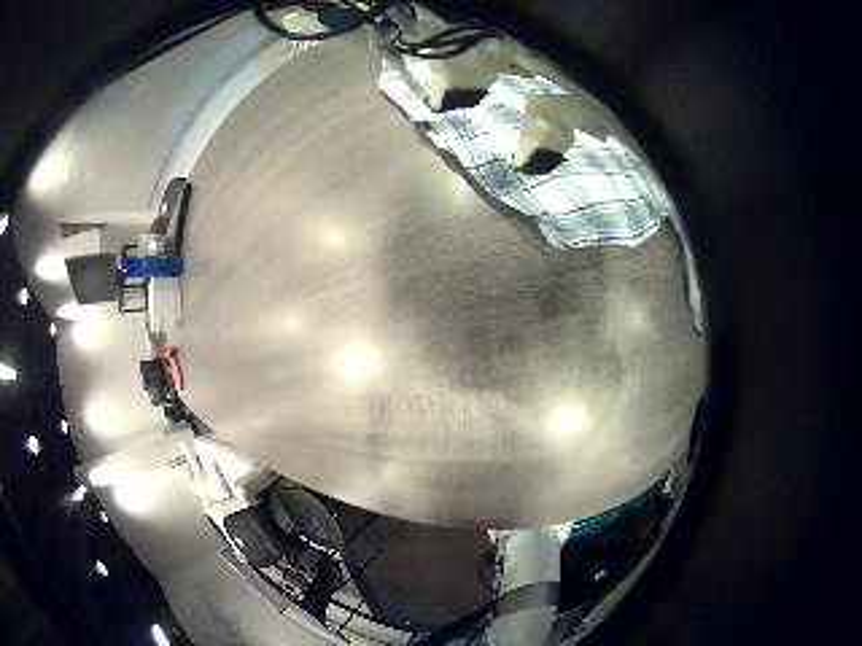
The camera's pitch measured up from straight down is 10 deg.
